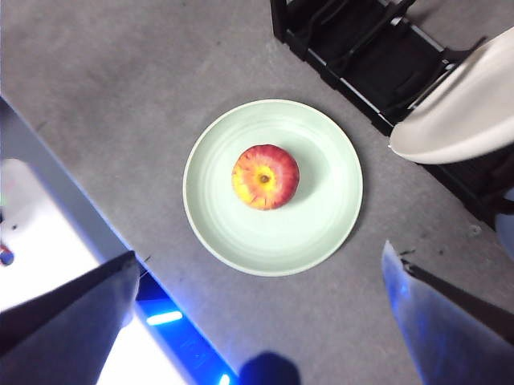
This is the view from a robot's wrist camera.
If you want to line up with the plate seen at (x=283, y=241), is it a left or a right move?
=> Right
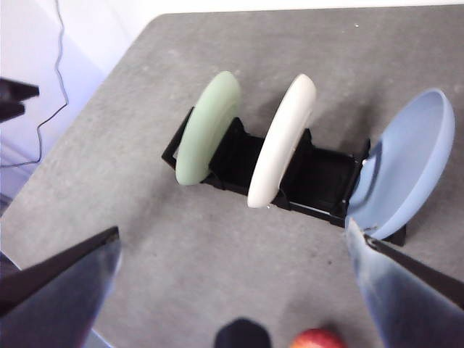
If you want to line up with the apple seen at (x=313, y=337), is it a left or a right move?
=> Right
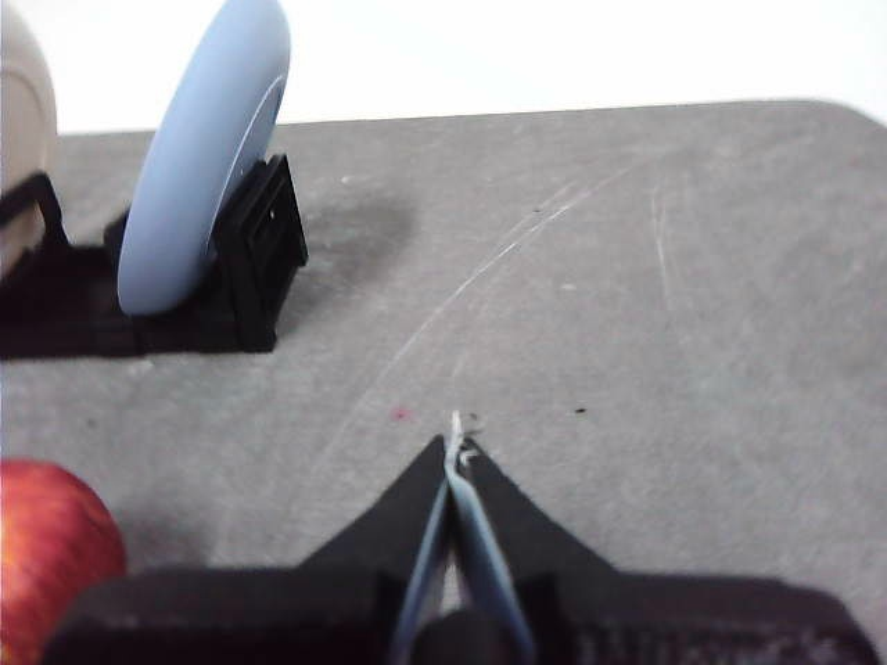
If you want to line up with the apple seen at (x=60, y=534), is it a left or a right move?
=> Left
